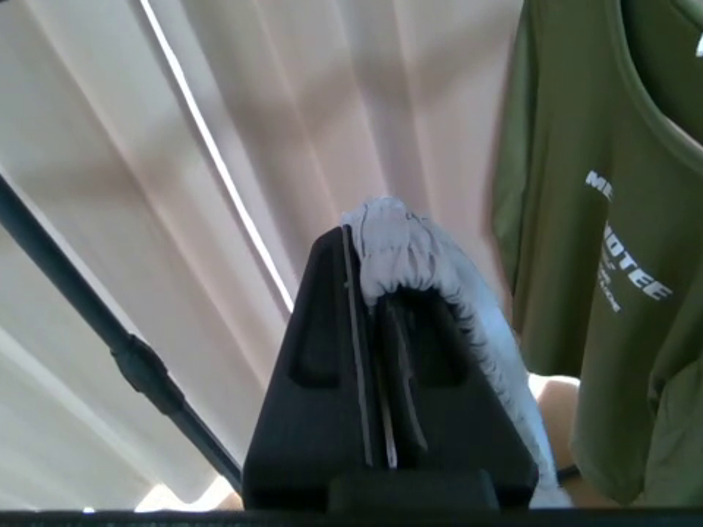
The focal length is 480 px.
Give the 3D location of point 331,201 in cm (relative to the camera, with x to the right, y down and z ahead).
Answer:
(-2.5, -7.7, 58.2)

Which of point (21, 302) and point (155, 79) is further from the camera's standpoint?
point (21, 302)

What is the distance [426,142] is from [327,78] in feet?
0.503

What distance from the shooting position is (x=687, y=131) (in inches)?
11.76

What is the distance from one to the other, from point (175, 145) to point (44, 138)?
12.9cm

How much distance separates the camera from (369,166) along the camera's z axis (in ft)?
1.824

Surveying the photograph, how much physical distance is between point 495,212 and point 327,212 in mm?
227

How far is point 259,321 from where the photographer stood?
0.666 metres

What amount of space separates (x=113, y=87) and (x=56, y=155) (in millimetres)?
105

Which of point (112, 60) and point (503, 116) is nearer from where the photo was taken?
point (112, 60)

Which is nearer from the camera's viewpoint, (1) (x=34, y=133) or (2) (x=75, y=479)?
(1) (x=34, y=133)

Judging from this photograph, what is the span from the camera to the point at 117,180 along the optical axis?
50.5cm

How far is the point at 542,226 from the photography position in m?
0.553

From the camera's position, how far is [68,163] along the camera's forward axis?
0.480 meters

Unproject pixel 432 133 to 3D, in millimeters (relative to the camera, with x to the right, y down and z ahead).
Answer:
(95, -154, 569)

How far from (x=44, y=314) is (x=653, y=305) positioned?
0.681 meters

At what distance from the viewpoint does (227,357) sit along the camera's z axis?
729mm

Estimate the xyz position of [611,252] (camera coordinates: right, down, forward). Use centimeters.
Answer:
(21.3, -0.9, 40.1)

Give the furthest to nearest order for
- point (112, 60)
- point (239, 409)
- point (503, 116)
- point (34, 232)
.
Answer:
point (239, 409), point (503, 116), point (112, 60), point (34, 232)

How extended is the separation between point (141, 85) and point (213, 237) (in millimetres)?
190

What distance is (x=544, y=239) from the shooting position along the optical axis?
0.553 metres

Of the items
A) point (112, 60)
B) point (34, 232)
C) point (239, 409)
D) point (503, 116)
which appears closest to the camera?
point (34, 232)

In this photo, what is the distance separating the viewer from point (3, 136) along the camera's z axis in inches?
17.59
